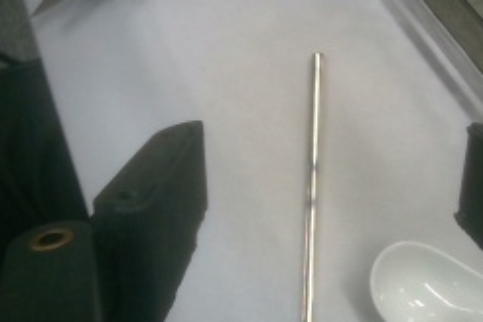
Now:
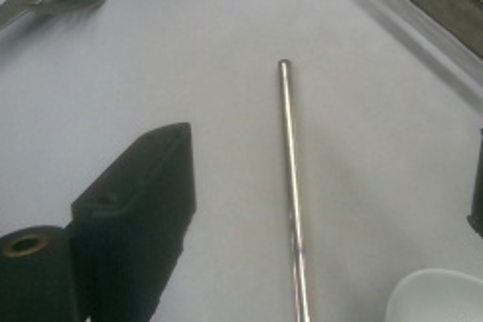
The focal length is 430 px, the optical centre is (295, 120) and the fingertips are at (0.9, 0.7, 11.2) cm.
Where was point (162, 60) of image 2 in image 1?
[213, 36]
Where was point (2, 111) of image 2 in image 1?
[75, 65]
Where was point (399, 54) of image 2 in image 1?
[415, 60]
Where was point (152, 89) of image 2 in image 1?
[202, 62]
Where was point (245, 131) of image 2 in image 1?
[278, 110]
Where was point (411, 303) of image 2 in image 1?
[391, 266]
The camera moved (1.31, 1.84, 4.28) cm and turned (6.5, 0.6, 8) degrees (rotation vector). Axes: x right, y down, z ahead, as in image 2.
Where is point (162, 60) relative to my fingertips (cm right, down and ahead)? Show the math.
Match in image 1: (213, 36)
Lens distortion: small
With the camera's turn undone = (213, 36) rotated by (-6.5, -0.6, -8) degrees = (202, 98)
Disparity in x = 202 - 162 = 40 px
Pixels from centre = 202 - 295 = -93 px
Depth = (focal length * move right - pixels from centre * move ahead) / disparity = (430 * 1.31 - (-93) * 4.28) / 40 = (563.3 - (-398.04)) / 40 = 961.34 / 40 = 24.0 cm
Right of the camera = (x - centre x) * depth / focal length = (162 - 295) * 24.0 / 430 = -7.4 cm
Down from the camera = (y - centre y) * depth / focal length = (60 - 120) * 24.0 / 430 = -3.3 cm
Offset = (right, down, depth) - fingertips = (-7.4, -3.3, 24.0) - (0.9, 0.7, 11.2) = (-8.3, -4.0, 12.8) cm
Would the fingertips close on that exact spot? no
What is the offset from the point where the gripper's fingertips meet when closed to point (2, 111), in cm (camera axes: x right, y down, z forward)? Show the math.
Match in image 1: (75, 65)
Lens distortion: small
With the camera's turn undone = (75, 65) rotated by (-6.5, -0.6, -8) degrees = (68, 145)
Disparity in x = 68 - 2 = 66 px
Pixels from centre = 68 - 295 = -227 px
Depth = (focal length * move right - pixels from centre * move ahead) / disparity = (430 * 1.31 - (-227) * 4.28) / 66 = (563.3 - (-971.56)) / 66 = 1534.86 / 66 = 23.3 cm
Right of the camera = (x - centre x) * depth / focal length = (2 - 295) * 23.3 / 430 = -15.9 cm
Down from the camera = (y - centre y) * depth / focal length = (111 - 120) * 23.3 / 430 = -0.5 cm
Offset = (right, down, depth) - fingertips = (-15.9, -0.5, 23.3) - (0.9, 0.7, 11.2) = (-16.8, -1.2, 12.1) cm
Would the fingertips close on that exact spot? no
